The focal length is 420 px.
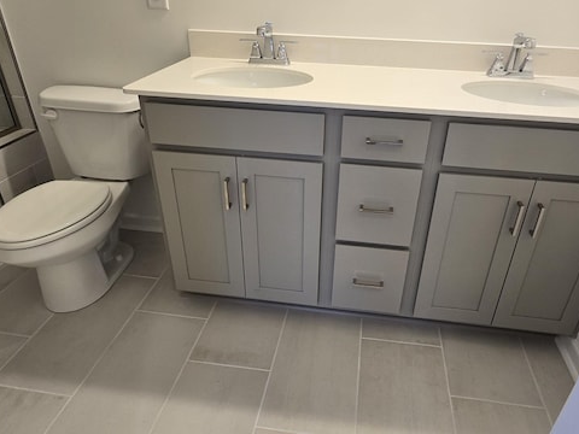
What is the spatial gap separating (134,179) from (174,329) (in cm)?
76

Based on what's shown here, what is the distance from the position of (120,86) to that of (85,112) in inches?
9.6

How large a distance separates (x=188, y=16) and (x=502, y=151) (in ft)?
4.30

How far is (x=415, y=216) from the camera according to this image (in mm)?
1378

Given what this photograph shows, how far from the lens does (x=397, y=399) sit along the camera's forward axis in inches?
53.8

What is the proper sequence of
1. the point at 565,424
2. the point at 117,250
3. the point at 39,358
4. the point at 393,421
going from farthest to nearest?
1. the point at 117,250
2. the point at 39,358
3. the point at 393,421
4. the point at 565,424

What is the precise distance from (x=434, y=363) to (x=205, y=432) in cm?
80

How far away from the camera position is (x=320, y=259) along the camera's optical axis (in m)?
1.54

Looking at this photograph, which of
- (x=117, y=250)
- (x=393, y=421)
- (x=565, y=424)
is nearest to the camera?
(x=565, y=424)

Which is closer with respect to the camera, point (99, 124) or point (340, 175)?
point (340, 175)

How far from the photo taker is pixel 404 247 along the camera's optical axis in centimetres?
145

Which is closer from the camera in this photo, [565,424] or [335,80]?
[565,424]

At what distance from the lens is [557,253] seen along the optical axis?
133 cm

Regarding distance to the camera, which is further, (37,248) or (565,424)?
(37,248)

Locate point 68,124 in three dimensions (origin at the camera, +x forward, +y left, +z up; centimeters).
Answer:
(181, 91, 38)

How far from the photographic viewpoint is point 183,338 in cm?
162

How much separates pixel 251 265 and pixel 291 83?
0.71m

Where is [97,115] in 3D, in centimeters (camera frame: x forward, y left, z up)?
(176, 77, 41)

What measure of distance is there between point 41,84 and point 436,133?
1.78 meters

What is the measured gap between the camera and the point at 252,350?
5.12ft

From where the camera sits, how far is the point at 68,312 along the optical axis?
175 cm

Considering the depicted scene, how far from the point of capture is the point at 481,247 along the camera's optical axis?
4.51 ft

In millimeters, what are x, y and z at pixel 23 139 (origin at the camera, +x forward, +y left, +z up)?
(2056, 1232, 362)
